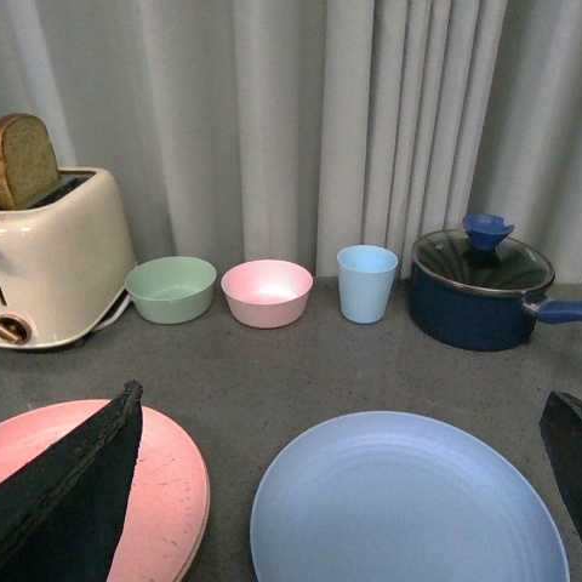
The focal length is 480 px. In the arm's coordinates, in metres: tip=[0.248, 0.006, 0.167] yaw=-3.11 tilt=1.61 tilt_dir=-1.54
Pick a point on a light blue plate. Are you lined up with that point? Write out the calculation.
Light blue plate: pixel (377, 496)
Going straight down, the gripper lands: below the picture
Gap right in the picture: about 0.049 m
Gap up in the picture: about 0.196 m
Picture right, in the arm's axes = (cos(yaw), sin(yaw)) = (cos(-3.11), sin(-3.11)) = (-1.000, -0.032)
Picture up, in the arm's axes = (-sin(yaw), cos(yaw)) = (0.032, -1.000)
Move = gap right * picture right + gap up * picture up = 0.049 * (-1.000, -0.032) + 0.196 * (0.032, -1.000) = (-0.043, -0.198) m
Goal = tip + move = (0.248, 0.006) + (-0.043, -0.198) = (0.205, -0.192) m
Distance to move = sqrt((-0.043)^2 + (-0.198)^2) = 0.203 m
Lined up (within 0.02 m)? 0.203 >= 0.02, so no
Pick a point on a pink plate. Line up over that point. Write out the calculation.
Pink plate: pixel (167, 512)
Going straight down, the gripper lands: below the picture
Gap right in the picture: about -0.117 m
Gap up in the picture: about 0.174 m
Picture right, in the arm's axes = (cos(yaw), sin(yaw)) = (cos(-3.11), sin(-3.11)) = (-1.000, -0.032)
Picture up, in the arm's axes = (-sin(yaw), cos(yaw)) = (0.032, -1.000)
Move = gap right * picture right + gap up * picture up = -0.117 * (-1.000, -0.032) + 0.174 * (0.032, -1.000) = (0.123, -0.170) m
Goal = tip + move = (0.248, 0.006) + (0.123, -0.170) = (0.371, -0.164) m
Distance to move = sqrt(0.123^2 + (-0.170)^2) = 0.210 m
Already lined up (within 0.02 m)? 0.210 >= 0.02, so no
